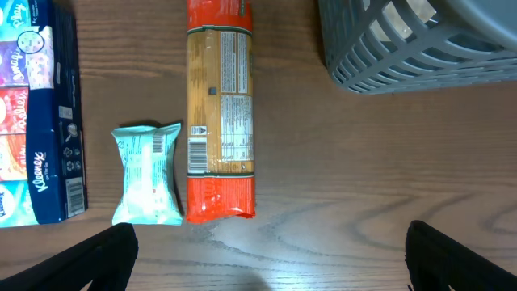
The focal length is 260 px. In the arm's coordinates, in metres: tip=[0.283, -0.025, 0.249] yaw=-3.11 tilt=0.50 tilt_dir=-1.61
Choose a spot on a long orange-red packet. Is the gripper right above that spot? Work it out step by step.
Long orange-red packet: at (220, 112)
Spot straight below the gripper: (251, 179)
Offset right in the image: about -0.038 m
Offset up in the image: about 0.082 m
Image right, in the arm's axes = (cos(yaw), sin(yaw)) = (cos(-3.11), sin(-3.11)) = (-1.000, -0.032)
Image up, in the arm's axes = (-sin(yaw), cos(yaw)) = (0.032, -1.000)
Move = offset right * image right + offset up * image up = -0.038 * (-1.000, -0.032) + 0.082 * (0.032, -1.000) = (0.041, -0.081) m
Target = tip + move = (0.283, -0.025) + (0.041, -0.081) = (0.324, -0.106) m
Length of the move = sqrt(0.041^2 + (-0.081)^2) = 0.091 m
Lined up (within 0.02 m)? 0.091 >= 0.02, so no
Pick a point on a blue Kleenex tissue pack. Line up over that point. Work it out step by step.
Blue Kleenex tissue pack: at (39, 112)
Spot straight below the gripper: (251, 179)
Offset right in the image: about -0.241 m
Offset up in the image: about 0.077 m
Image right, in the arm's axes = (cos(yaw), sin(yaw)) = (cos(-3.11), sin(-3.11)) = (-1.000, -0.032)
Image up, in the arm's axes = (-sin(yaw), cos(yaw)) = (0.032, -1.000)
Move = offset right * image right + offset up * image up = -0.241 * (-1.000, -0.032) + 0.077 * (0.032, -1.000) = (0.243, -0.069) m
Target = tip + move = (0.283, -0.025) + (0.243, -0.069) = (0.526, -0.094) m
Length of the move = sqrt(0.243^2 + (-0.069)^2) = 0.253 m
Lined up already (within 0.02 m)? 0.253 >= 0.02, so no
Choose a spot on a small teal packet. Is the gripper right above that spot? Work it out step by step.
Small teal packet: at (148, 174)
Spot straight below the gripper: (251, 179)
Offset right in the image: about -0.125 m
Offset up in the image: about 0.007 m
Image right, in the arm's axes = (cos(yaw), sin(yaw)) = (cos(-3.11), sin(-3.11)) = (-1.000, -0.032)
Image up, in the arm's axes = (-sin(yaw), cos(yaw)) = (0.032, -1.000)
Move = offset right * image right + offset up * image up = -0.125 * (-1.000, -0.032) + 0.007 * (0.032, -1.000) = (0.125, -0.003) m
Target = tip + move = (0.283, -0.025) + (0.125, -0.003) = (0.408, -0.028) m
Length of the move = sqrt(0.125^2 + (-0.003)^2) = 0.125 m
Lined up (within 0.02 m)? 0.125 >= 0.02, so no
